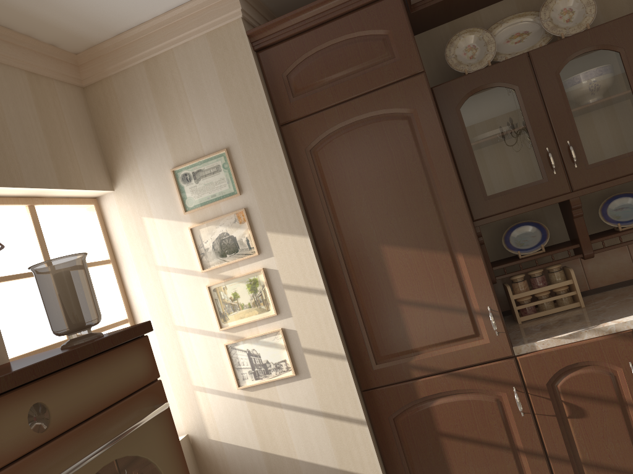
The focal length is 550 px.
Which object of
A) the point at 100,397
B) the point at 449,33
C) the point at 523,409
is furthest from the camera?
the point at 449,33

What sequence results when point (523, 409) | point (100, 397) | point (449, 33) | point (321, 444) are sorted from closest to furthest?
point (100, 397) → point (523, 409) → point (321, 444) → point (449, 33)

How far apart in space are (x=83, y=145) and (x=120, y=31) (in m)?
0.50

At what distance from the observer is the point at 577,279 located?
2.50 m

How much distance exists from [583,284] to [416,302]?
915mm

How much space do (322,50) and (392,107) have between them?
1.19 ft

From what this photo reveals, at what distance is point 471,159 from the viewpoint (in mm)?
2308

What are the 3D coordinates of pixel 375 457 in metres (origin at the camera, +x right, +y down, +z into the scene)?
(0.23, 0.86, 2.15)

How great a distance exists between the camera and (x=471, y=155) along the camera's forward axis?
231cm

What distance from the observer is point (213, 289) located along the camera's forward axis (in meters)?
2.29

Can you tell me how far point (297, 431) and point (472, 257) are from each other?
0.99 m

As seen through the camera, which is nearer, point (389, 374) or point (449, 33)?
point (389, 374)

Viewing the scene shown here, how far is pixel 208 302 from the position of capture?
2299 millimetres

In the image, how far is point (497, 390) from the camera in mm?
2048

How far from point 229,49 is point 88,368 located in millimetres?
1435

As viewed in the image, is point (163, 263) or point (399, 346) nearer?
point (399, 346)

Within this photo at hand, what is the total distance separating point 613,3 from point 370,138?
4.27 ft

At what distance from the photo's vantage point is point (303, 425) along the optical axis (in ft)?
7.29

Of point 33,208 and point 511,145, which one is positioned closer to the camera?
point 33,208

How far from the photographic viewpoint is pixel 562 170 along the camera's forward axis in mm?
2217

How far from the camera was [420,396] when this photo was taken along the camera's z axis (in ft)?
6.97

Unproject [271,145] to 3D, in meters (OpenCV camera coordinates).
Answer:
(-0.18, -0.36, 2.19)

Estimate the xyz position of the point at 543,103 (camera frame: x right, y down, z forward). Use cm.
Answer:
(93, -54, 223)
